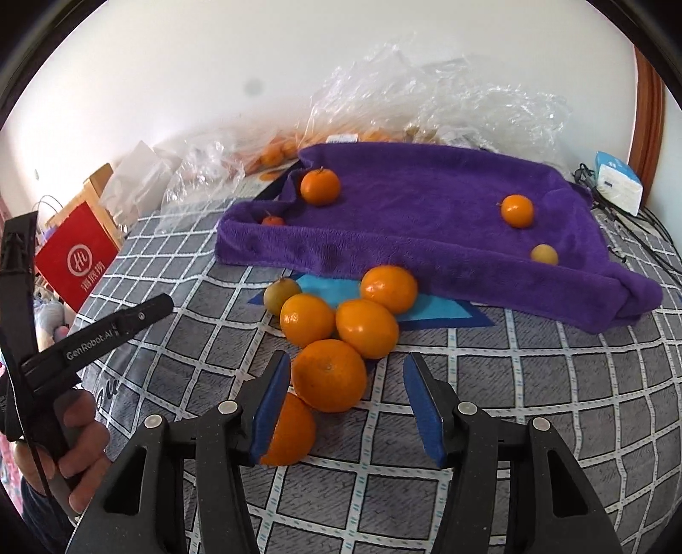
I'd like the distance from the camera to the greenish fruit @ (281,294). (Unit: centimetres) No need to be exact.
About 17 centimetres
closer one? the spot at pixel (136,295) / the spot at pixel (349,141)
The spot at pixel (136,295)
Looking at this photo, what's the depth of the spot at pixel (465,501), in centimetres? No need to be exact.
About 4 centimetres
Could you estimate how far the spot at pixel (178,424) is from the camera, in centimetres? No need to be exact.
About 7 centimetres
Is the spot at pixel (226,396) set back farther from the camera than the spot at pixel (380,182)? Write 1 for yes and 0 for no.
0
How far do you reckon the greenish fruit @ (281,294) is from the spot at pixel (136,295), in centimetres? No need to be exact.
About 20 centimetres
What is the depth value of the spot at pixel (235,313), in centimetres? No need to be exact.
About 19 centimetres
Taking depth into account, what's the distance between the spot at pixel (380,182) and the spot at pixel (178,424), in centimetres? No need to be exact.
About 30 centimetres
